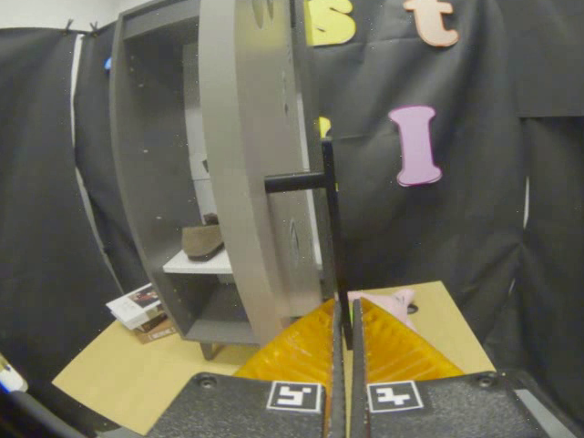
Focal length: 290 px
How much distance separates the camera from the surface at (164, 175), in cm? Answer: 59.2 cm.
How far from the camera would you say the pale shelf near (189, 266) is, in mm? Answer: 570 mm.
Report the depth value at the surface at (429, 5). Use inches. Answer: 28.5 in.
